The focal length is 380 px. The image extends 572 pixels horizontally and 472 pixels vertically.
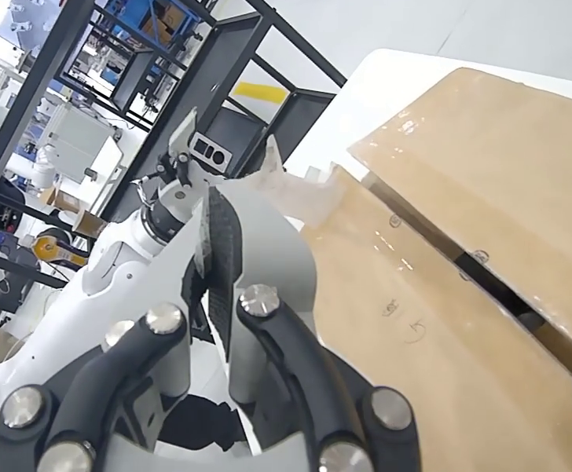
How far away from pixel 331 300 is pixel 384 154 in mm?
134

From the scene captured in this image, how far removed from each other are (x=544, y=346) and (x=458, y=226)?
0.266 ft

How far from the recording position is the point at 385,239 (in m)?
0.320

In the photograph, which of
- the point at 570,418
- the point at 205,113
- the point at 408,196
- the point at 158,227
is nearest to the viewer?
the point at 570,418

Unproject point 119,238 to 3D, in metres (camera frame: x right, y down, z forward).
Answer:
(-0.206, 0.007, 0.447)

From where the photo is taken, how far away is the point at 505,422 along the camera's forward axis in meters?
0.226

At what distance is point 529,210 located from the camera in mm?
248

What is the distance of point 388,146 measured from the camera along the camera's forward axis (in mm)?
343

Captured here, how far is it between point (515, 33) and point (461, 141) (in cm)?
103.9

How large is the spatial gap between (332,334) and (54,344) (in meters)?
0.344

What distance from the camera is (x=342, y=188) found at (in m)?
0.373

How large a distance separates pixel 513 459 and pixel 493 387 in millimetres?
35

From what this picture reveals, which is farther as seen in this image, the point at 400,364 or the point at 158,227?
the point at 158,227

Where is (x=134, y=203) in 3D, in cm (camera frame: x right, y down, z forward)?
(-35.5, -7.0, 84.6)

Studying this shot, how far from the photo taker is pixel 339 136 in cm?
60.3

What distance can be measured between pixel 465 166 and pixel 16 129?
0.733 meters

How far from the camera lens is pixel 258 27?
736mm

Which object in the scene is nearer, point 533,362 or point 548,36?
point 533,362

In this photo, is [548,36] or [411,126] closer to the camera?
[411,126]

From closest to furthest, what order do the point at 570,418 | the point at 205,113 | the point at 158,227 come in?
the point at 570,418
the point at 158,227
the point at 205,113

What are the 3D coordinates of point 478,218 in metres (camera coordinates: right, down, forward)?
(0.123, -0.011, 0.264)

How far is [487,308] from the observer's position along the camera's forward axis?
253 mm

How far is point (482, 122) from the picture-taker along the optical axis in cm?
29.7
